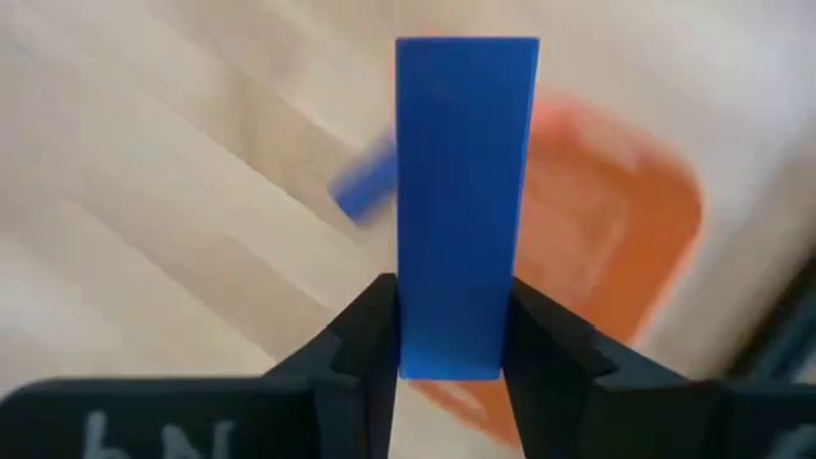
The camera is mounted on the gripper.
**How much length does the long purple-blue plastic block at (464, 204) have?**
Roughly 0.072 m.

**To grasp the long purple-blue plastic block at (464, 204), what opening width is needed?**
My estimate is 0.024 m.

**Which of the orange plastic tray at (631, 242) or the long purple-blue plastic block at (464, 204) is the shorter distance from the camera?**
It's the long purple-blue plastic block.

